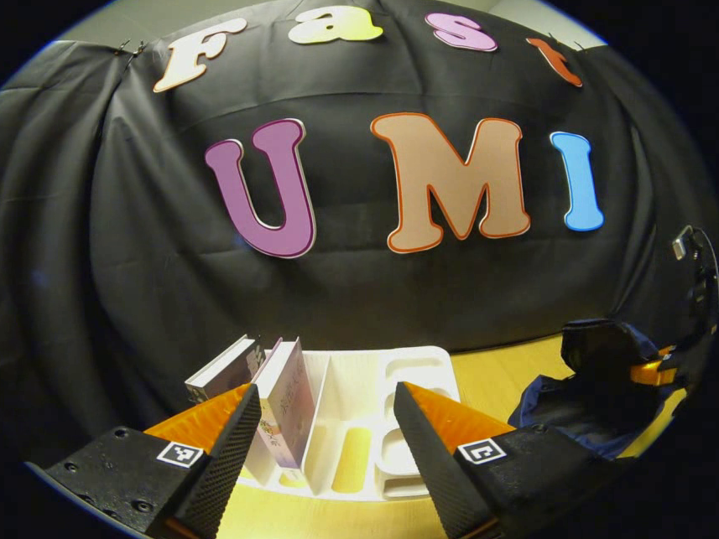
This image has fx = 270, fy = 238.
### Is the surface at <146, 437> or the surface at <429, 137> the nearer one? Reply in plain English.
The surface at <146, 437> is closest.

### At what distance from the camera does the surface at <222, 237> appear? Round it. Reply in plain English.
About 54cm.

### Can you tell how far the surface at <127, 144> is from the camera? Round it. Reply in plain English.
About 43cm from the camera.

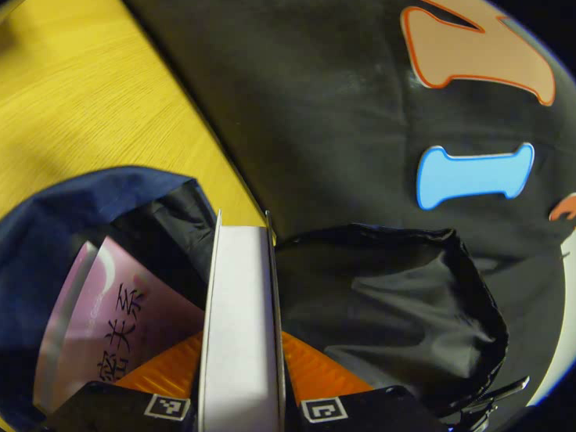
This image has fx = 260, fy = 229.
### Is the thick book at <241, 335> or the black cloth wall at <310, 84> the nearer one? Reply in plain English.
The thick book is closest.

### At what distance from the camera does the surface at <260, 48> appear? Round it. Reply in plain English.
About 23cm.

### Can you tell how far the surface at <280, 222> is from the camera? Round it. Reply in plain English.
About 56cm from the camera.

